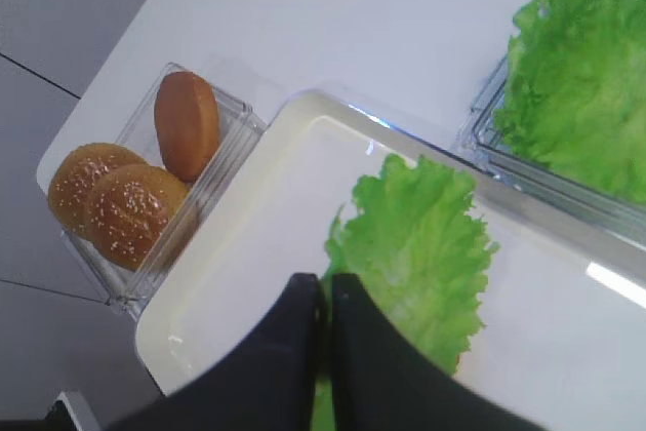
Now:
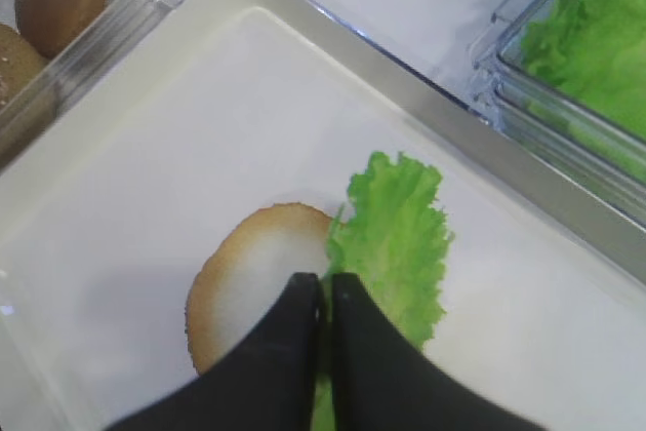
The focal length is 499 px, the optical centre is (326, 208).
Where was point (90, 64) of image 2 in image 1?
[215, 183]
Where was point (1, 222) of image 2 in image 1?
[174, 303]
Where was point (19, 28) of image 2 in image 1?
[166, 166]
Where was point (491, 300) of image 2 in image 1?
[528, 311]
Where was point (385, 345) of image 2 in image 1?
on the gripper
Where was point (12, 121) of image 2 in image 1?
[172, 233]
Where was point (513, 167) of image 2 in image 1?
[526, 205]
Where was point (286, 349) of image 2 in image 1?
on the gripper
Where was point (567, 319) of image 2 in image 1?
[589, 319]
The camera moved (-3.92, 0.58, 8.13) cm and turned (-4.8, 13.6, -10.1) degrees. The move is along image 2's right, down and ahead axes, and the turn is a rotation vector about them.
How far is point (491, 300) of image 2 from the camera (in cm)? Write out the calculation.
In image 1: (528, 311)
Lens distortion: small
With the camera's turn undone = (528, 311) rotated by (4.8, -13.6, 10.1) degrees = (383, 285)
Shift in x = 383 - 491 = -108 px
Pixels from centre = 383 - 326 = 57 px
Depth = (focal length * move right - pixels from centre * move ahead) / shift = (499 * (-3.92) - 57 * 8.13) / (-108) = (-1956.08 - 463.41) / (-108) = -2419.49 / (-108) = 22.4 cm
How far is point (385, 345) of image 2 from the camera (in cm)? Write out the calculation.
In image 1: it moves with the camera, so can't triangulate
Depth ~ 8.3 cm
